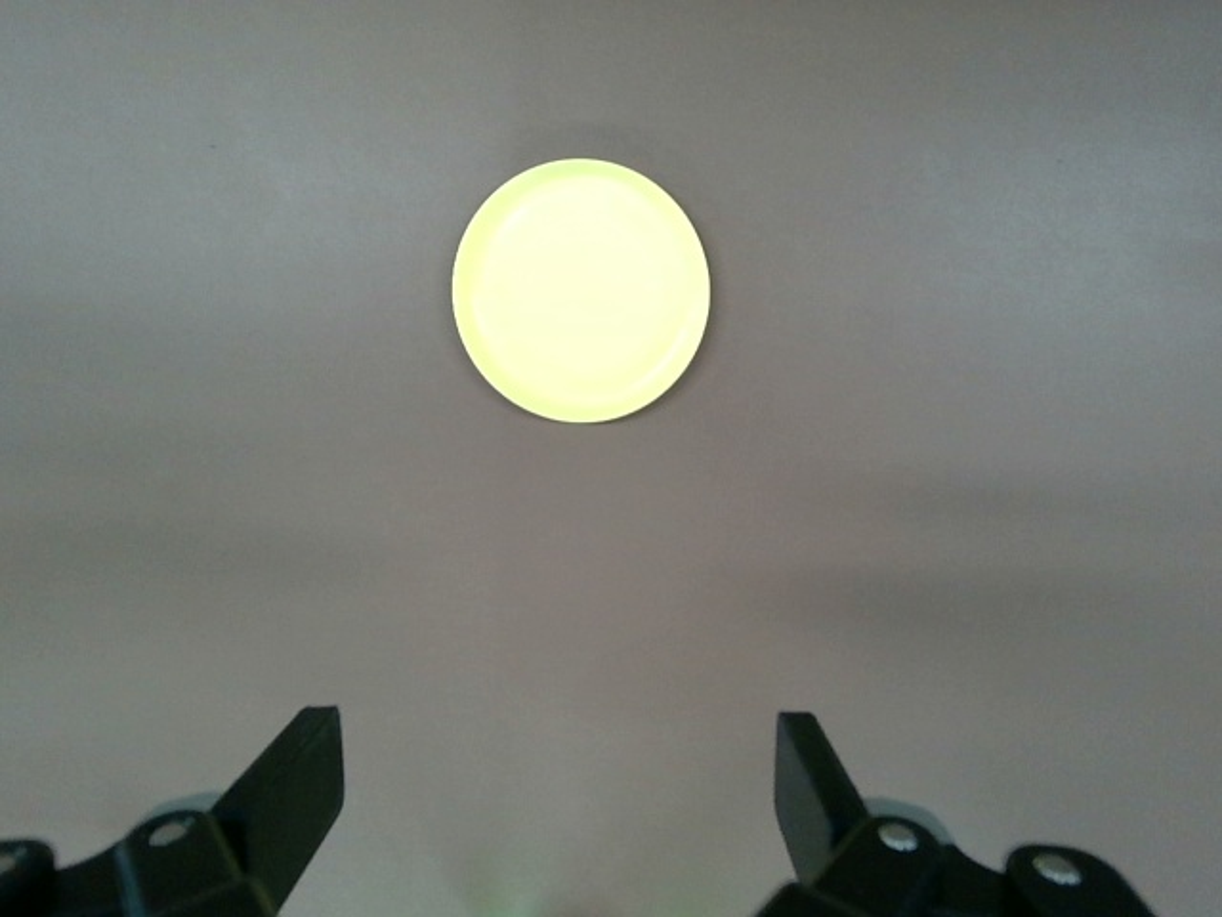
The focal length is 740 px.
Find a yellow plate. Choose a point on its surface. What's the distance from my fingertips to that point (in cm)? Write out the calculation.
Where the fingertips would meet: pixel (567, 730), depth: about 16.4 cm
Yellow plate: pixel (579, 266), depth: about 54.0 cm
Ahead = object depth - fingertip depth = 54.0 - 16.4 = 37.6 cm
Right of the fingertips: about -1.6 cm
Down from the fingertips: about -20.2 cm
Distance = sqrt(ahead^2 + right^2 + down^2) = sqrt(37.6^2 + (-1.6)^2 + (-20.2)^2) = 42.7 cm
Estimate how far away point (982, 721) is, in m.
0.597
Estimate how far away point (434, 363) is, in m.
0.561
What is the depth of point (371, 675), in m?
0.615
